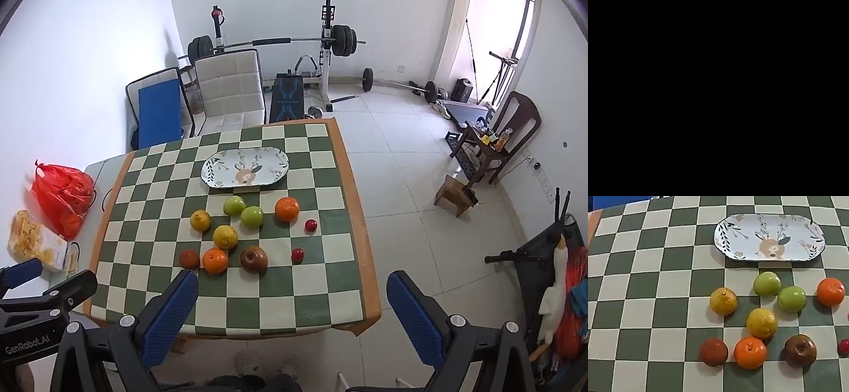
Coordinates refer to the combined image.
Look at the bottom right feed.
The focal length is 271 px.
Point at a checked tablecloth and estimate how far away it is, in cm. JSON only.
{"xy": [665, 377], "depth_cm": 52.3}
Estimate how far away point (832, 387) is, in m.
0.506
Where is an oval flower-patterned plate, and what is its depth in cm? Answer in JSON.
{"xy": [771, 237], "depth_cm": 65.2}
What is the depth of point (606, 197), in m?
1.062
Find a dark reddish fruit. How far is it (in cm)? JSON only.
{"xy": [714, 352], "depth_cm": 50.5}
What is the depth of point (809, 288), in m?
0.598
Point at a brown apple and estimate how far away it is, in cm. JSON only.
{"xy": [800, 351], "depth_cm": 49.0}
